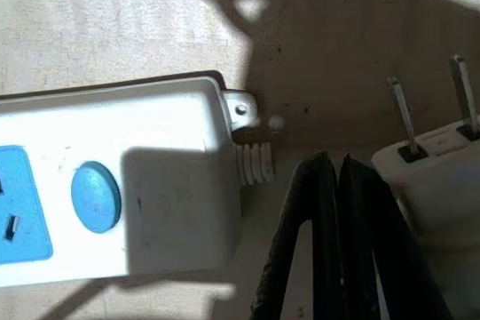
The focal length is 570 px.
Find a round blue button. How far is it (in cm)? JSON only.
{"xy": [94, 183], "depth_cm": 16.3}
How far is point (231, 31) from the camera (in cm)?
17.5
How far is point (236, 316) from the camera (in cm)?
21.6
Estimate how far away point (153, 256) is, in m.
0.172
